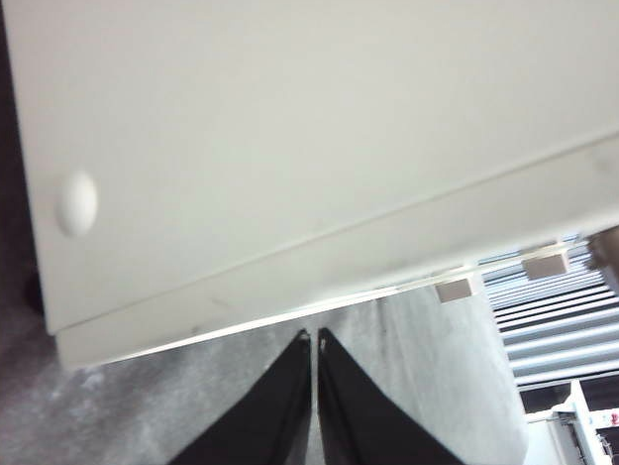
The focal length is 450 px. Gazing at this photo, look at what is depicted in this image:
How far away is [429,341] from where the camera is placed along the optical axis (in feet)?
1.786

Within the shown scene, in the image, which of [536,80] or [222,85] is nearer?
[536,80]

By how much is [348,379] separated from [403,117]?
53mm

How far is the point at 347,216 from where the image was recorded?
94 millimetres

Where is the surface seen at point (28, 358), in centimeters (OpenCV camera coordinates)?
(-10.1, 4.5, 16.4)

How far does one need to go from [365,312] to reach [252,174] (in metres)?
0.331

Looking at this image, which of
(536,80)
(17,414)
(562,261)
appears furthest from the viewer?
(562,261)

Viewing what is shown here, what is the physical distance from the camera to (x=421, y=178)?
3.42 inches

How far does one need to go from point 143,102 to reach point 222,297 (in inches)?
2.29

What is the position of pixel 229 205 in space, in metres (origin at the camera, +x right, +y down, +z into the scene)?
(-0.019, -0.006, 0.108)

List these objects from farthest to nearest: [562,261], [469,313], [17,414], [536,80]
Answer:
[469,313], [562,261], [17,414], [536,80]

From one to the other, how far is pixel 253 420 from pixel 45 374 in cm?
12.8

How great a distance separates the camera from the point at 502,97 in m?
0.081

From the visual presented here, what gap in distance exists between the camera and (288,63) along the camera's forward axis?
101mm

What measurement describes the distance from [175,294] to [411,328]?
430 mm

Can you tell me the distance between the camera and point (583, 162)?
7.5cm

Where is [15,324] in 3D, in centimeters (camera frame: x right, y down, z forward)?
(-10.6, 3.3, 16.4)

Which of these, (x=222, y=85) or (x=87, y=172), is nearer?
(x=222, y=85)

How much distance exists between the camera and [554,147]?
0.252ft

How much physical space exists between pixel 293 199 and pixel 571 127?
5.4 centimetres

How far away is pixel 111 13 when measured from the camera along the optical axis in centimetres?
13.2

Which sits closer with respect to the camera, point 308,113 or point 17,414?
point 308,113

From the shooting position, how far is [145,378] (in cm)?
20.1
